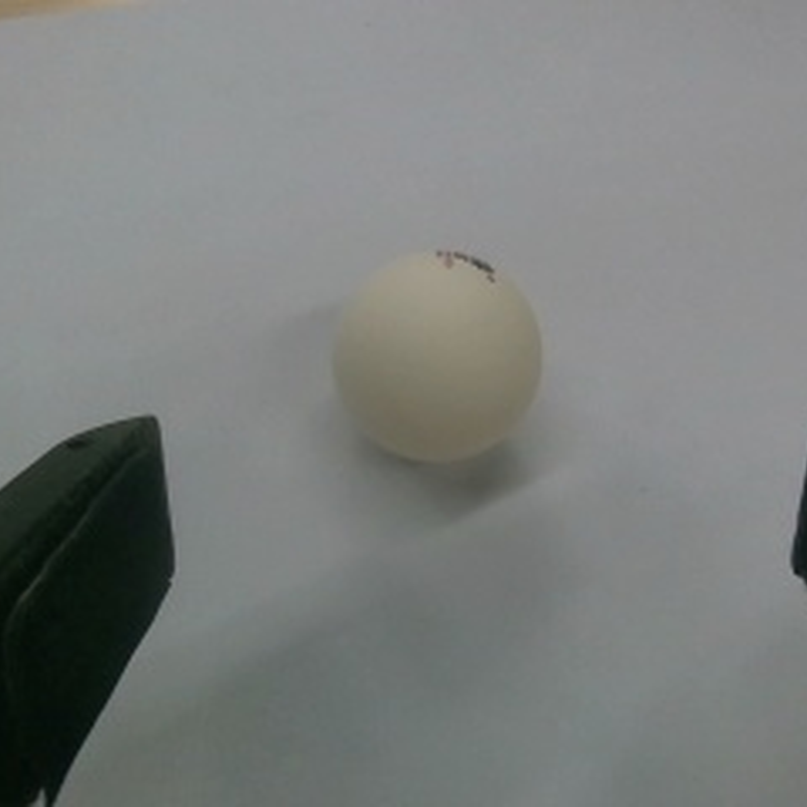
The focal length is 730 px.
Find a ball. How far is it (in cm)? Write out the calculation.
Location: (438, 358)
Opposite edges: (334, 356), (543, 356)
Span in the image = 543 - 334 = 209 px
Real span ≈ 3.7 cm
Depth = focal length · real span / span in the image = 730 · 3.7 / 209 = 12.9 cm
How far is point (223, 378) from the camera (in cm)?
15.6
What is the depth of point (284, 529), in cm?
13.7
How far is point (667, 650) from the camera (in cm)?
13.0
